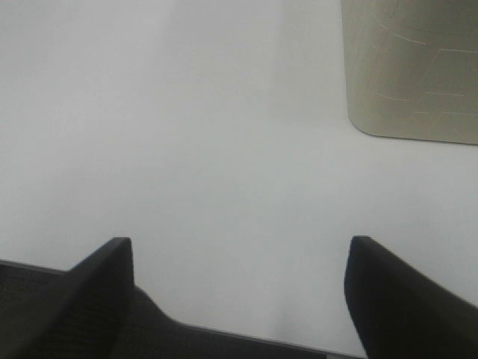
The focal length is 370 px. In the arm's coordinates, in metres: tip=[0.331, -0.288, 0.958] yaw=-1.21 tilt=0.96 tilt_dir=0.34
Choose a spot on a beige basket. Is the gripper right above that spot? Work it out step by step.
Beige basket: at (414, 67)
Where the gripper would land: (226, 357)
Error right in the image ~ 0.150 m
Error up in the image ~ 0.196 m
Image right, in the arm's axes = (cos(yaw), sin(yaw)) = (cos(-1.21), sin(-1.21)) = (0.353, -0.936)
Image up, in the arm's axes = (-sin(yaw), cos(yaw)) = (0.936, 0.353)
Move = error right * image right + error up * image up = 0.150 * (0.353, -0.936) + 0.196 * (0.936, 0.353) = (0.236, -0.071) m
Target = tip + move = (0.331, -0.288) + (0.236, -0.071) = (0.567, -0.359) m
Length of the move = sqrt(0.236**2 + (-0.071)**2) = 0.246 m
Lined up (within 0.02 m)? 0.246 >= 0.02, so no
